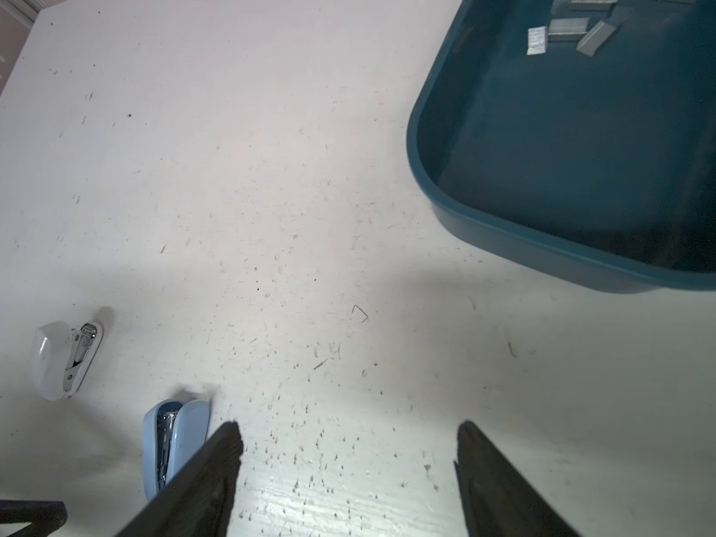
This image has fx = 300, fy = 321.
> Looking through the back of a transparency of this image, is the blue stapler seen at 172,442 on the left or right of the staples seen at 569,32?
right
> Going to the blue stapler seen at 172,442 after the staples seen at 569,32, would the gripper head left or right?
left
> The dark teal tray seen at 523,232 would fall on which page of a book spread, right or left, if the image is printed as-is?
right
